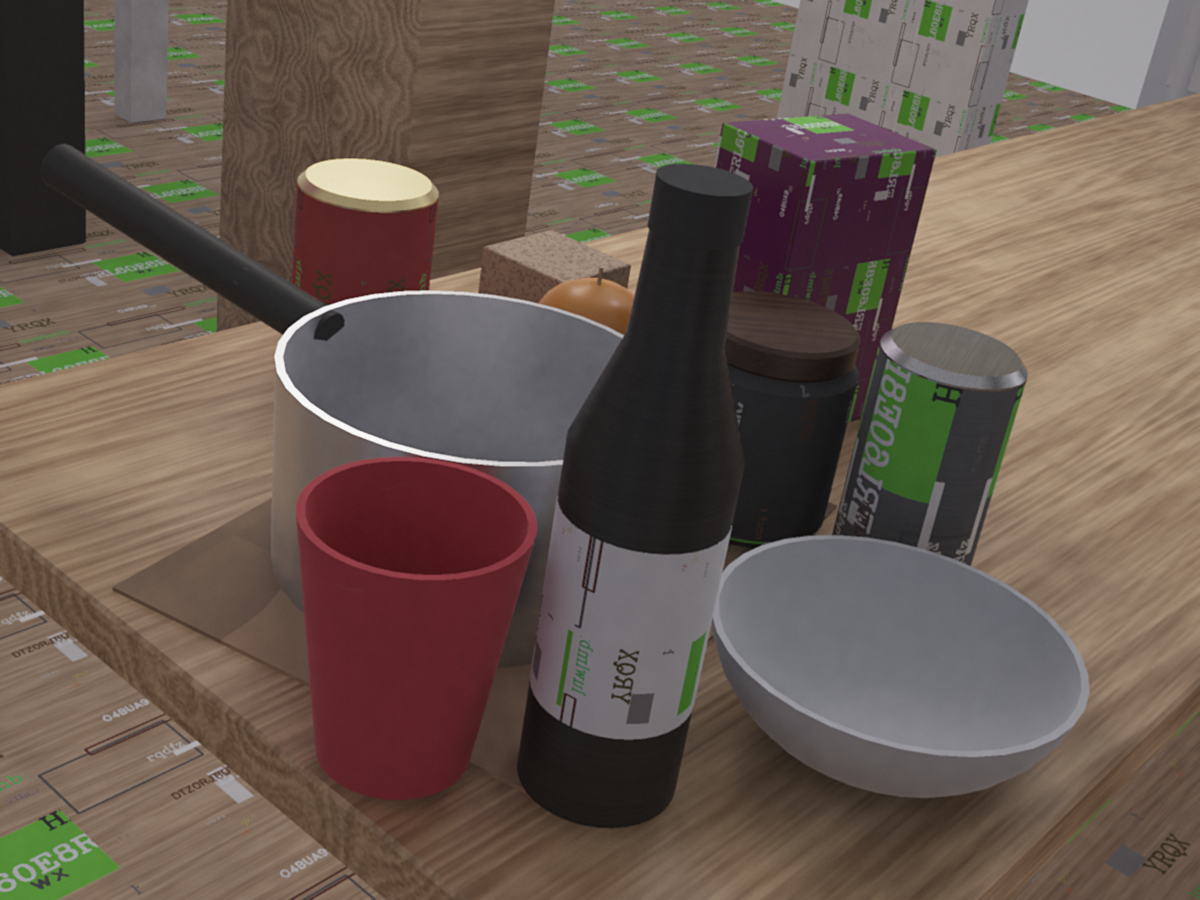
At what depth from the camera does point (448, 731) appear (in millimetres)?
531

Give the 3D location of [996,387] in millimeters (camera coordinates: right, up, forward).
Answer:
(170, 27, 654)

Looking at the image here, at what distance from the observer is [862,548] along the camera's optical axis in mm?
662

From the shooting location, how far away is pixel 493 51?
6.271 ft

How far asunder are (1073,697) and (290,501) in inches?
12.55

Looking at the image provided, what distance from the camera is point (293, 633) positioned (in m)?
0.621

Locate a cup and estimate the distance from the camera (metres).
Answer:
(405,630), 0.497 metres

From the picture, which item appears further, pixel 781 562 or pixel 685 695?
pixel 781 562

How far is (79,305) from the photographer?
8.083 feet

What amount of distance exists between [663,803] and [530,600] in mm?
101

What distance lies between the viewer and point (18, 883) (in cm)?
136.2

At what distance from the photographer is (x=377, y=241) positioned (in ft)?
2.573

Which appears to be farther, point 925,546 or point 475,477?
point 925,546

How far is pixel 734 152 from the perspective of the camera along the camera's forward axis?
80.5 centimetres

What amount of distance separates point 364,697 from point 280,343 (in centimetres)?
18.7

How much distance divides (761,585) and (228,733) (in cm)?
22.4

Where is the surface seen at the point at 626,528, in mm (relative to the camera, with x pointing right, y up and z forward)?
(8, -25, 489)

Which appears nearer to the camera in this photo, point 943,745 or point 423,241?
point 943,745

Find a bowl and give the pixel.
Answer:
(895, 664)
